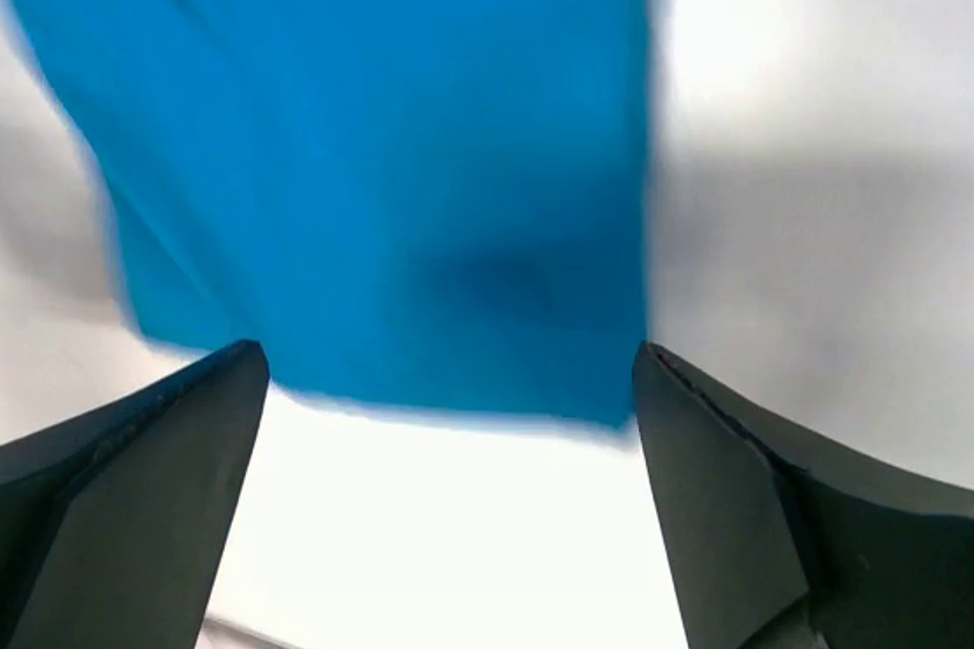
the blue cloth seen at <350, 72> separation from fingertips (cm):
10
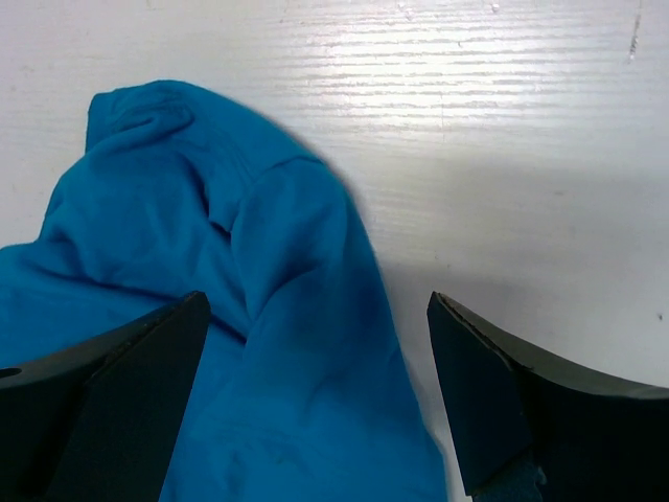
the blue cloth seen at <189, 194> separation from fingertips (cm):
10
